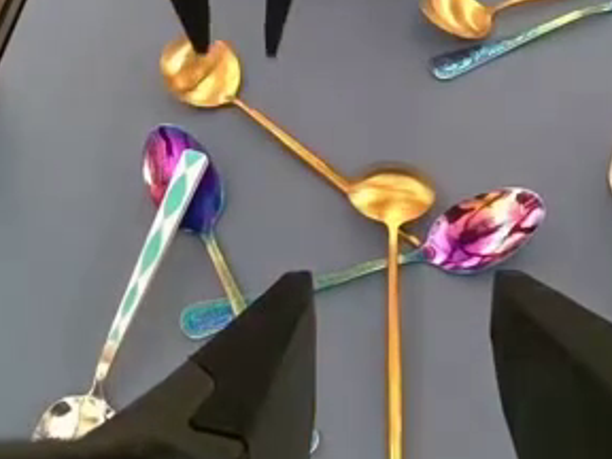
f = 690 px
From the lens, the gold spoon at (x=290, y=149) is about 430 millimetres away.
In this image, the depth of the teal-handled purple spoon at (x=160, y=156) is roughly 409 millimetres.
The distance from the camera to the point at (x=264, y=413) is 67 millimetres.
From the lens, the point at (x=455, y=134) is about 424 millimetres away.
